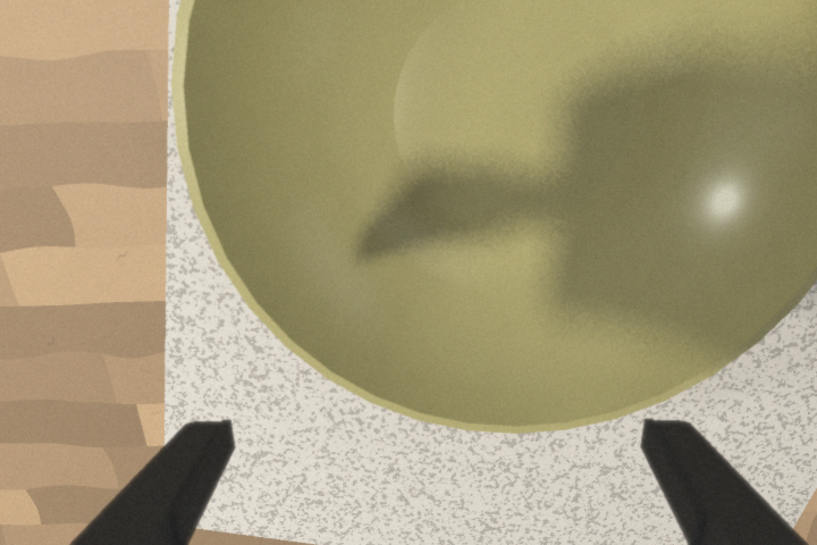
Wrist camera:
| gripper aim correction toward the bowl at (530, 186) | Right by 3 centimetres and up by 3 centimetres |
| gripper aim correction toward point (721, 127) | Right by 9 centimetres and up by 5 centimetres |
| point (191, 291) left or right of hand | Left |
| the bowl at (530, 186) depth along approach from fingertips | 10 centimetres |
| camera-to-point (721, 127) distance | 19 centimetres |
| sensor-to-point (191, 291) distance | 23 centimetres |
